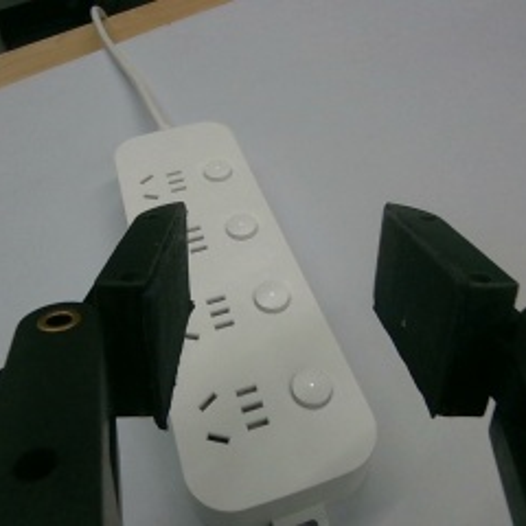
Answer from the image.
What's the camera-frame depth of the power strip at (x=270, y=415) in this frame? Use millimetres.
167 millimetres.
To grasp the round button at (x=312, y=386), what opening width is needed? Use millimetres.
14 millimetres.
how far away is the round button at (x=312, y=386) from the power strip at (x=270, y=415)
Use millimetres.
18 millimetres.
